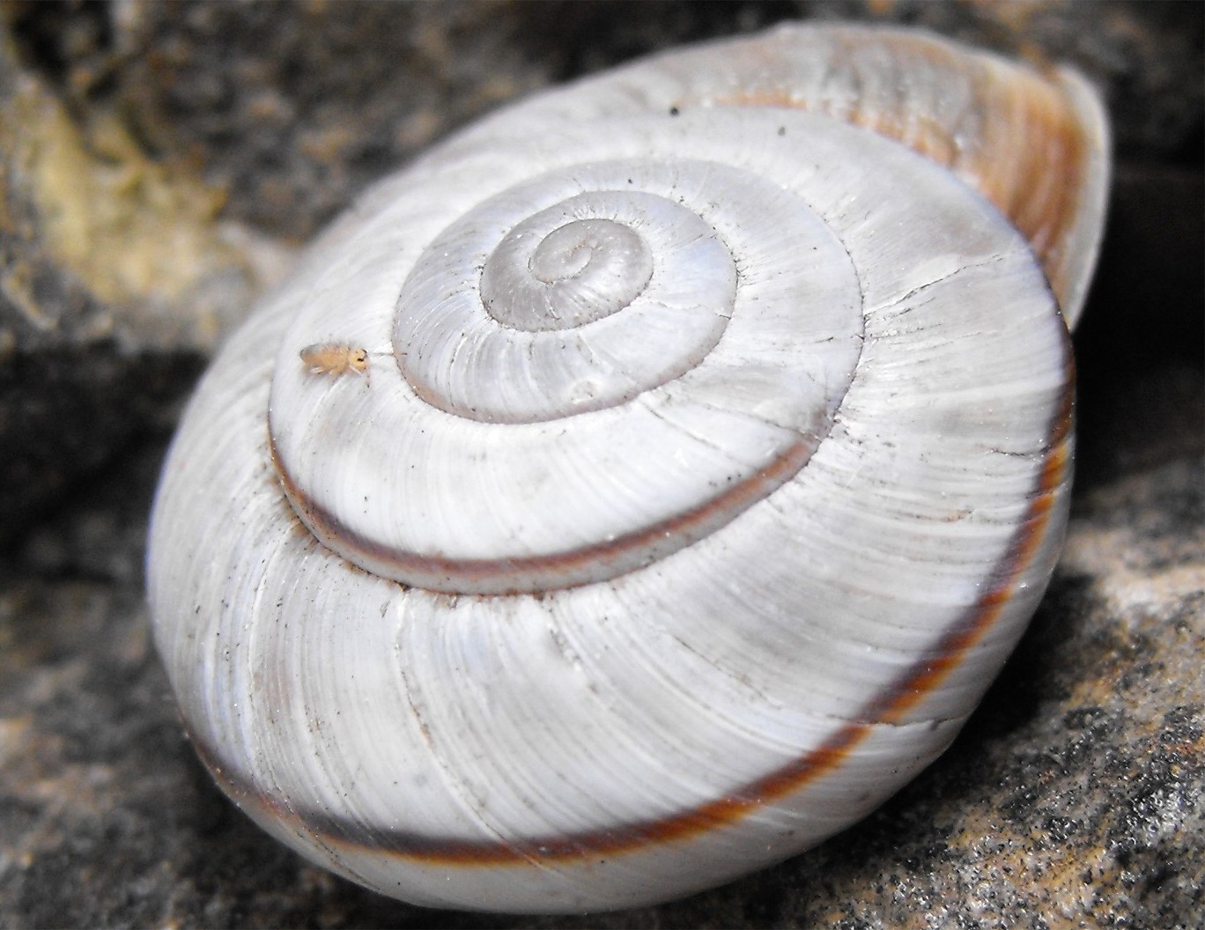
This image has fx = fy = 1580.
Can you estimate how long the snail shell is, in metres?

0.025 meters

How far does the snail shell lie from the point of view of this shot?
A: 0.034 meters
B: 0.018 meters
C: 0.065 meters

A

